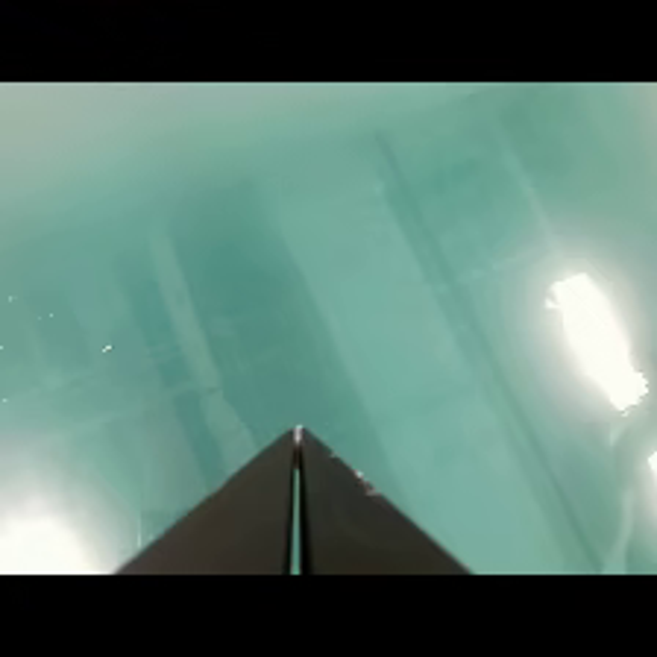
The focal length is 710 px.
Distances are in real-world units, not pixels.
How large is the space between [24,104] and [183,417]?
0.280 meters

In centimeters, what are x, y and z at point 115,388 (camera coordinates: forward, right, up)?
(48.9, -13.2, -3.4)

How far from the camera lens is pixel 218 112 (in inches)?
22.50

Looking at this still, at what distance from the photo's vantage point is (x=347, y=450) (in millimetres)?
491

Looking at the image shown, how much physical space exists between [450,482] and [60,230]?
1.103 feet

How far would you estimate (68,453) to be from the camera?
1.551 feet

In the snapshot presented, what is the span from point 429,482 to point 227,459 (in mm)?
141

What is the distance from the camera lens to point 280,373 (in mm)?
507

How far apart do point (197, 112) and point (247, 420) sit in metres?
0.256

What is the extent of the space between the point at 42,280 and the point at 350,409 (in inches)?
9.45

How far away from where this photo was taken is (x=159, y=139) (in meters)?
0.557

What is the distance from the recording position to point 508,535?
18.95 inches

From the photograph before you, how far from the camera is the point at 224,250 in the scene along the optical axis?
53.2cm

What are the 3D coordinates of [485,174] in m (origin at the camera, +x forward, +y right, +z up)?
(0.563, 0.143, 0.132)

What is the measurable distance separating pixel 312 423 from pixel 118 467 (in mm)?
135

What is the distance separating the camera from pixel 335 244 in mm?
546

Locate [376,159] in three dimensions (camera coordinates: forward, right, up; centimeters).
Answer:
(57.5, 5.8, 14.7)

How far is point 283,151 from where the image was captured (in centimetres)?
56.7
